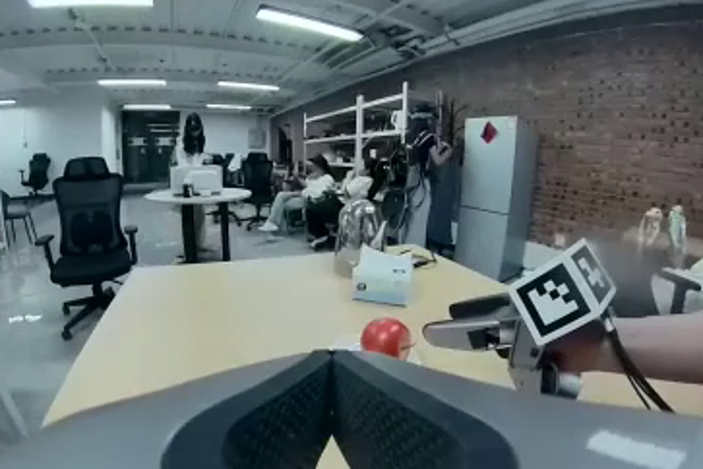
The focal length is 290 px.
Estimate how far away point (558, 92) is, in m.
2.14
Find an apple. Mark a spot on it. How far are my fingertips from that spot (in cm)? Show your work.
Where the fingertips would meet: pixel (344, 348), depth: about 11.0 cm
Apple: pixel (382, 336), depth: about 40.2 cm
Forward = object depth - fingertip depth = 40.2 - 11.0 = 29.2 cm
Right of the fingertips: about 7.7 cm
Down from the fingertips: about 12.5 cm
Total distance = sqrt(forward^2 + right^2 + down^2) = sqrt(29.2^2 + 7.7^2 + 12.5^2) = 32.7 cm
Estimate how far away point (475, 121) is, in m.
2.40
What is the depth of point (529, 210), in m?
2.45
